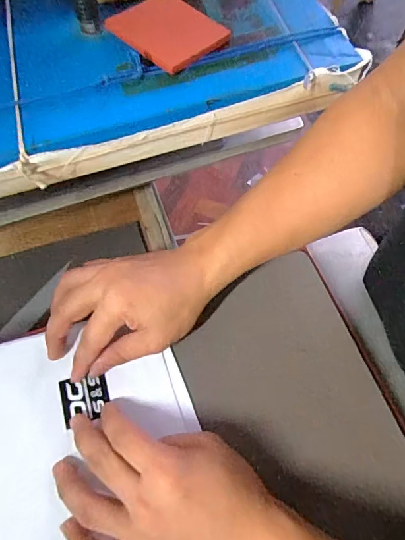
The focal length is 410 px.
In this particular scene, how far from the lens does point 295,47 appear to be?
363 millimetres

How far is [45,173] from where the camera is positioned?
344 mm

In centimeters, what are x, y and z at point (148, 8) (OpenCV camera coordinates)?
(-5.2, -25.3, 37.0)

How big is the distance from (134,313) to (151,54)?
0.223 m

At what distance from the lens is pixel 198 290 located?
1.099 ft

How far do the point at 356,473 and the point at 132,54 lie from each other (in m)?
0.383

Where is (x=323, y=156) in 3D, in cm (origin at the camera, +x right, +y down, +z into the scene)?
(9.4, -8.9, 30.9)

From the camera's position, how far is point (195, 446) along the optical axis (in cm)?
30.3

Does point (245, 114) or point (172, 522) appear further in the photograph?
point (245, 114)

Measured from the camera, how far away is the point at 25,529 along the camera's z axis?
32.1cm

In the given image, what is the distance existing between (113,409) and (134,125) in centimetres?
22.5

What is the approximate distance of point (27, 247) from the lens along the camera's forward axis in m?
0.525

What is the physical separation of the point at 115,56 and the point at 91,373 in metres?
0.275

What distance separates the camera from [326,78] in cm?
35.8

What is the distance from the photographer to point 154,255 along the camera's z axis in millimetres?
350

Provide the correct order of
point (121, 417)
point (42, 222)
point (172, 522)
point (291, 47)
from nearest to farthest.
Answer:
point (172, 522), point (121, 417), point (291, 47), point (42, 222)

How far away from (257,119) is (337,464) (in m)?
0.302

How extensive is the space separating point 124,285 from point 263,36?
26.3cm

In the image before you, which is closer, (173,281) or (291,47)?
(173,281)

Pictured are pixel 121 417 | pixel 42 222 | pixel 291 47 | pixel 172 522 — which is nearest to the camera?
pixel 172 522

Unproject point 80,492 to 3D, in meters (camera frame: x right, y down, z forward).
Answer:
(-0.084, 0.151, 0.304)

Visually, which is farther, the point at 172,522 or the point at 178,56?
the point at 178,56

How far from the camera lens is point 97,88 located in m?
0.338
